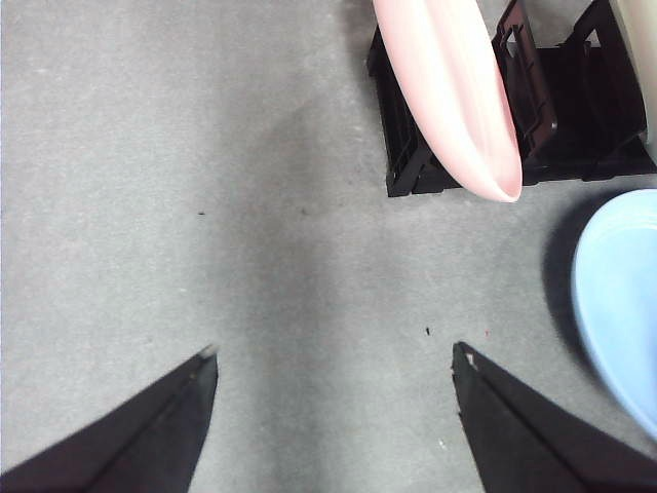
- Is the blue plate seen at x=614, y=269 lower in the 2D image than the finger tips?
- no
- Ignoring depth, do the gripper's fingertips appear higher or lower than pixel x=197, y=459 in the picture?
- higher
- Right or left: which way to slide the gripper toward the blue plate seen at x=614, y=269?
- right
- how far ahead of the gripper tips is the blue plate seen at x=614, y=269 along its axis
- 217 mm
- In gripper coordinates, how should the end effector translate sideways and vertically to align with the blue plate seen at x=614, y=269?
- right by 207 mm and down by 67 mm
